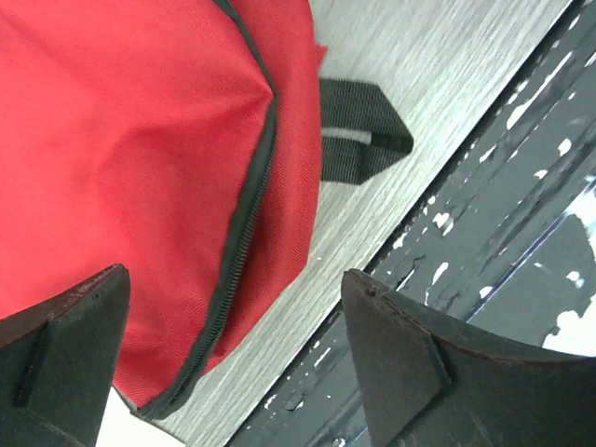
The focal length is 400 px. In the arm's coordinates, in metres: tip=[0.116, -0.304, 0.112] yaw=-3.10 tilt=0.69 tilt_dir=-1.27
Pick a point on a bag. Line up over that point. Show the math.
Bag: at (83, 135)
Where the gripper would land: (258, 239)
Gap right in the image ≈ -0.086 m
Gap up in the image ≈ 0.051 m
Image right, in the arm's axes = (cos(yaw), sin(yaw)) = (cos(-3.10), sin(-3.10)) = (-0.999, -0.042)
Image up, in the arm's axes = (-sin(yaw), cos(yaw)) = (0.042, -0.999)
Move = gap right · image right + gap up · image up = -0.086 · (-0.999, -0.042) + 0.051 · (0.042, -0.999) = (0.088, -0.047) m
New position = tip + move = (0.116, -0.304) + (0.088, -0.047) = (0.204, -0.351) m
Distance to move = √(0.088² + (-0.047)²) = 0.100 m
Lined up before moving (within 0.02 m)? 0.100 ≥ 0.02, so no
